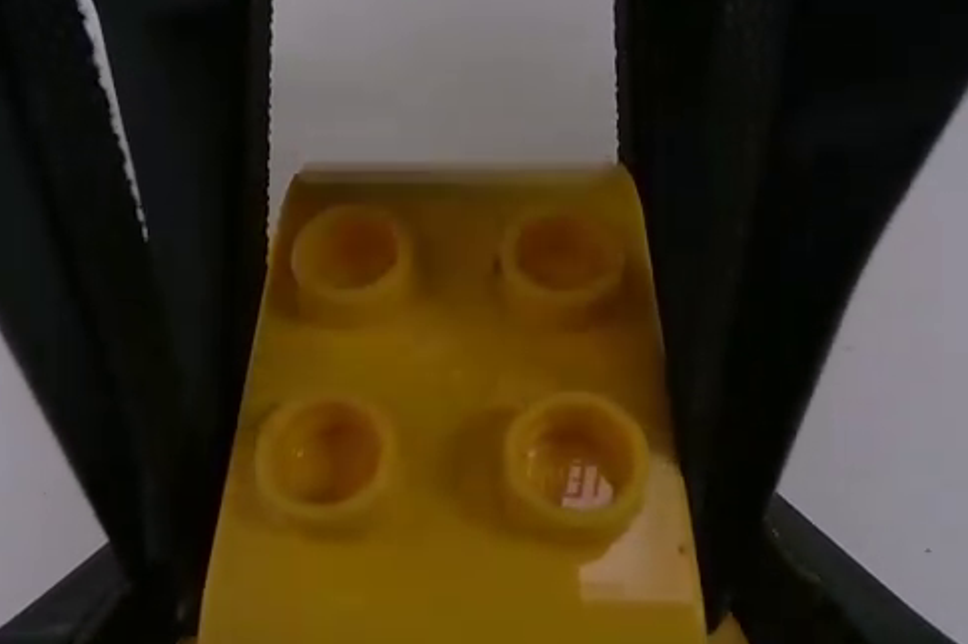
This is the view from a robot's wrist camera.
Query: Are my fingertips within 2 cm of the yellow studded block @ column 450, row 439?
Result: no
